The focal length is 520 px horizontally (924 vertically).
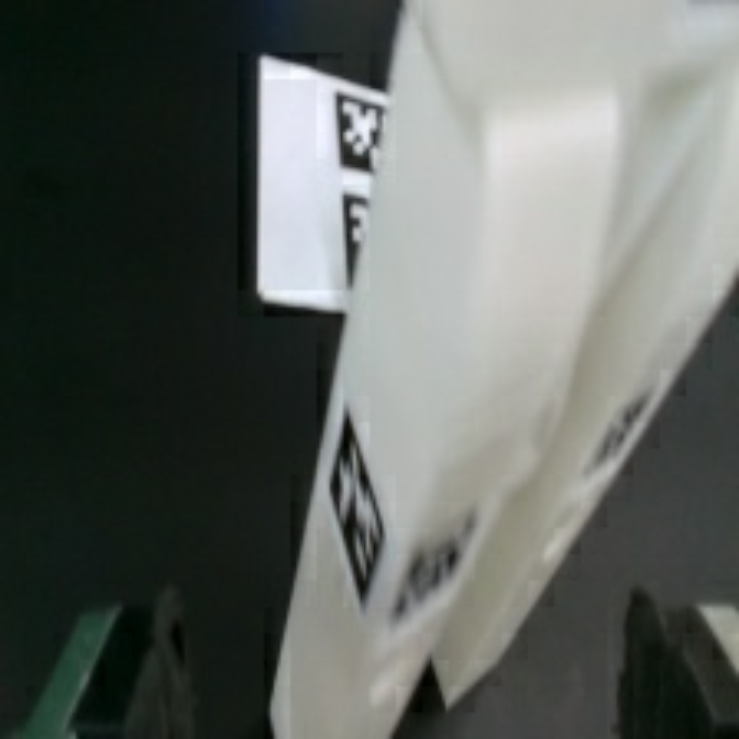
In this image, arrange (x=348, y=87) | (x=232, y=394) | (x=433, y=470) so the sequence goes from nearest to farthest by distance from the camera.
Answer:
(x=433, y=470) → (x=232, y=394) → (x=348, y=87)

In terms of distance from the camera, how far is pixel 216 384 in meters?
0.26

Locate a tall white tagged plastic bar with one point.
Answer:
(496, 364)

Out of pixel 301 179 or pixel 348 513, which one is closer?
pixel 348 513

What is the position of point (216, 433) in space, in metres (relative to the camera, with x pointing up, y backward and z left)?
(-0.019, -0.244, 0.074)

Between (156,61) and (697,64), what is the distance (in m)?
0.32

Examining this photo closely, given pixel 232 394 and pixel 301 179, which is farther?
pixel 301 179

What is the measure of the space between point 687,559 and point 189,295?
0.29m

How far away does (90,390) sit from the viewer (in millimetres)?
235

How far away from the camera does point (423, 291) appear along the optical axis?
0.299ft

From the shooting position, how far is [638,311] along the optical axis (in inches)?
5.22

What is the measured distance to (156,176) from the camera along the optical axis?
0.967 ft

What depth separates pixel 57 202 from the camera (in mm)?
269

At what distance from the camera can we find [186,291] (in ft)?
0.89

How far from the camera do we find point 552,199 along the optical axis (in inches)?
3.27

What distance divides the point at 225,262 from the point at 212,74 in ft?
0.32

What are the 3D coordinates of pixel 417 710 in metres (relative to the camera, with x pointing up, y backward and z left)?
(-0.083, -0.223, -0.018)

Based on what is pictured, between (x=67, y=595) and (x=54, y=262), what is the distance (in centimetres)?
10.2
